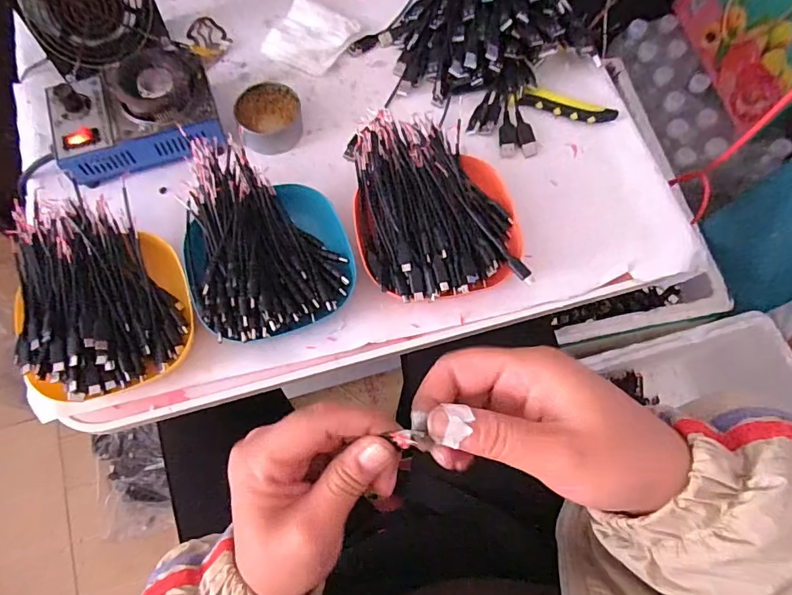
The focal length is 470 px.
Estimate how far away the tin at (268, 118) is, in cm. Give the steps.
Opposite edges: (268, 81), (268, 155)
True size ~ 7.3 cm
Apparent size = 155 - 81 = 74 px
Depth = focal length * true size / apparent size = 470 * 7.3 / 74 = 46.4 cm
